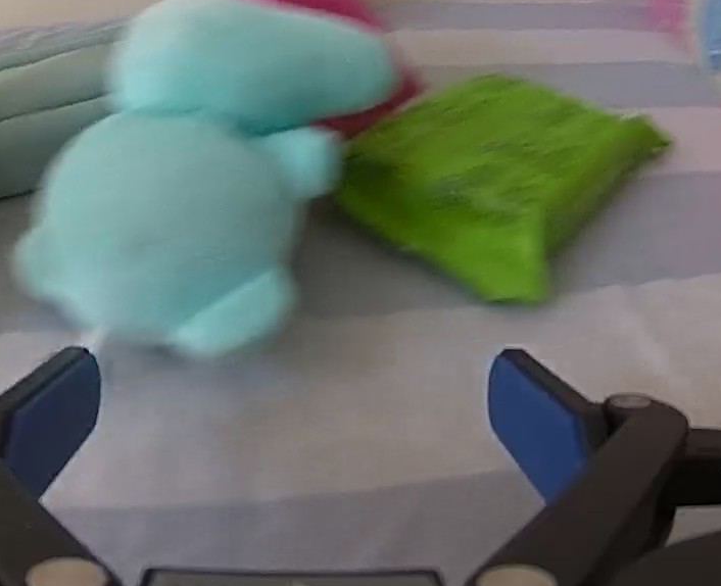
The distance from the camera to the point at x=176, y=82 comes out to 18 cm.
The range from the camera to the point at x=251, y=106 is 19 cm.
In this image, the depth of the point at x=101, y=199 is roughly 17 cm.
Along the viewing axis, the point at x=403, y=90 lies beyond the point at x=332, y=494 by 10 cm.
In this image, the depth of the point at x=126, y=267 is roughly 17 cm.
Looking through the camera, the point at x=256, y=565 is about 15 cm away.
Measured point to point, the point at x=126, y=267 and the point at x=101, y=199 are 2 cm apart.
The estimated distance from the point at x=251, y=106 to the point at x=176, y=82 is 2 cm.
